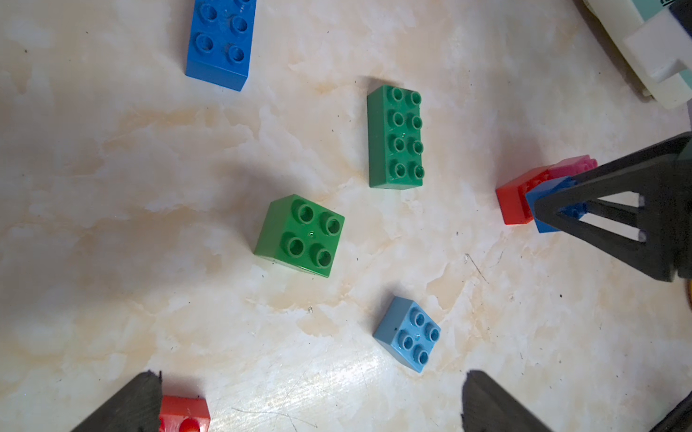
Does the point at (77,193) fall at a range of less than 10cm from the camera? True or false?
false
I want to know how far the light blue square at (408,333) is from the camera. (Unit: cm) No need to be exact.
Depth: 21cm.
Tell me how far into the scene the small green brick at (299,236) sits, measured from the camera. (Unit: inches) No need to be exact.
Close to 6in.
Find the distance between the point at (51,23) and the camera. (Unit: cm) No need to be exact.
Depth: 13cm.
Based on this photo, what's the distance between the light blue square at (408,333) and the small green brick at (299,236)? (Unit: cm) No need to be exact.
That's roughly 10cm.
